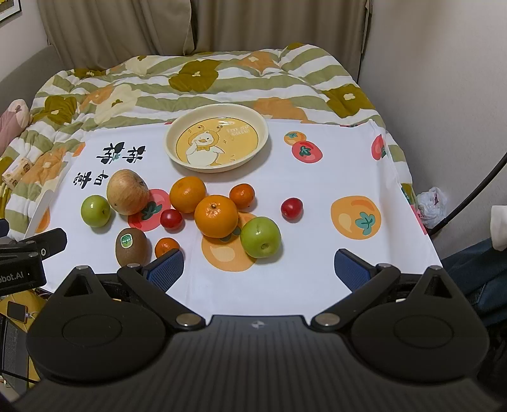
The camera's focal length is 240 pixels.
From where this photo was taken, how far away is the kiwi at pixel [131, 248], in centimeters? 27.9 centimeters.
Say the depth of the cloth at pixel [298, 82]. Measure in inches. 34.6 inches.
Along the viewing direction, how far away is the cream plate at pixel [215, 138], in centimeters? 45.6 centimeters.
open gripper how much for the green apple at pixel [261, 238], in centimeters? 5.0 centimeters.
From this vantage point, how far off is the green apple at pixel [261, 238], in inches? 11.2 inches.
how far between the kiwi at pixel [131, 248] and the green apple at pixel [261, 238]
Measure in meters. 0.175 meters.
